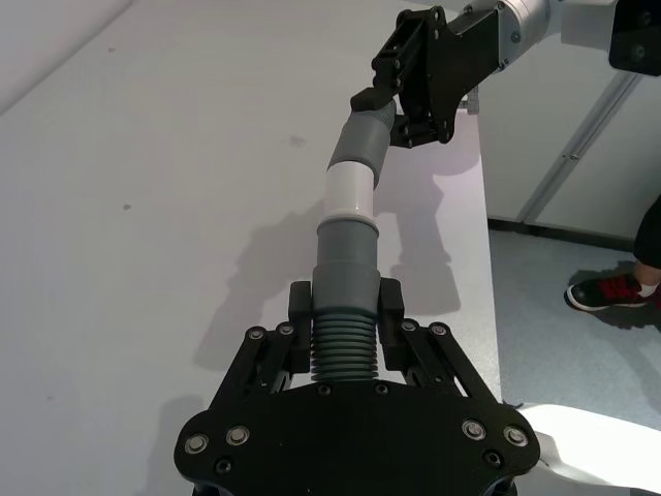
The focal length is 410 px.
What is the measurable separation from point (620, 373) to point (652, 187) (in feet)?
1.83

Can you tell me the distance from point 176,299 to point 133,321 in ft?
0.10

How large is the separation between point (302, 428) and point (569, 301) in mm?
1362

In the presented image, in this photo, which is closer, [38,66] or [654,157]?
[38,66]

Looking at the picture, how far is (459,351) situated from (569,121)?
1.16 metres

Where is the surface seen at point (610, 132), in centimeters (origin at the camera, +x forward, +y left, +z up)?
(108.2, -75.7, 31.2)

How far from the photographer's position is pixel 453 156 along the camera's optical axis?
0.43 m

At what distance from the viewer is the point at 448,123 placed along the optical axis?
280 millimetres

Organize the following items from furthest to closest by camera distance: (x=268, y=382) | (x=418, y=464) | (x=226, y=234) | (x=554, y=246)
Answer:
(x=554, y=246), (x=226, y=234), (x=268, y=382), (x=418, y=464)

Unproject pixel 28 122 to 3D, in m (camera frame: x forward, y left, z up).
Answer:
(0.383, 0.287, 0.121)

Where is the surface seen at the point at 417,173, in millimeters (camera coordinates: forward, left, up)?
(407, -88, 76)

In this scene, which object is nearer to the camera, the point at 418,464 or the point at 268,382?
the point at 418,464

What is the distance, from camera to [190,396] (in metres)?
0.26

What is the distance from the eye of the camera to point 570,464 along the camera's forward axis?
2.146 ft

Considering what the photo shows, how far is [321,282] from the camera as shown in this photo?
0.552 feet

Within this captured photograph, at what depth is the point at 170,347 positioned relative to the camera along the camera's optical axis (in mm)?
273

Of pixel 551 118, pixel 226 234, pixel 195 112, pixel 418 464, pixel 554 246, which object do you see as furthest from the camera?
pixel 554 246

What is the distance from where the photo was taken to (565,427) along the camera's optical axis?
0.71 metres

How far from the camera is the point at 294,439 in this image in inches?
4.25

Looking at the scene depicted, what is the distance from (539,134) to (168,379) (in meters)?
1.17

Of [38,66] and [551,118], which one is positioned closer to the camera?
[38,66]

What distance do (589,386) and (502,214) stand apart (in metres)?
0.57

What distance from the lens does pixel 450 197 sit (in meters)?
0.39
